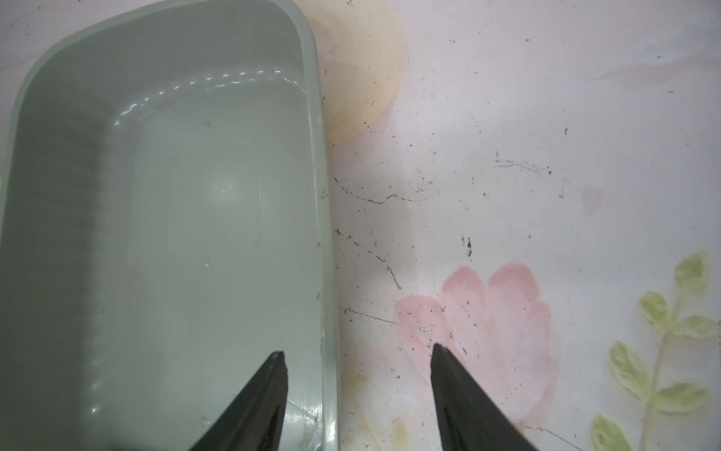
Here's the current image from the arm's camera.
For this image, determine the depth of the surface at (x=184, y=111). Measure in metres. 0.242m
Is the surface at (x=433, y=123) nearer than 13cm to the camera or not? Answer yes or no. no
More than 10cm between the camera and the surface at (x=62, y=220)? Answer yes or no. yes
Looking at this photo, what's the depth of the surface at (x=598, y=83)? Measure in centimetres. 18.3cm
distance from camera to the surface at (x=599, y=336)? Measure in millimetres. 164mm
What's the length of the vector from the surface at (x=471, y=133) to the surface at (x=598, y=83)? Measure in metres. 0.094m
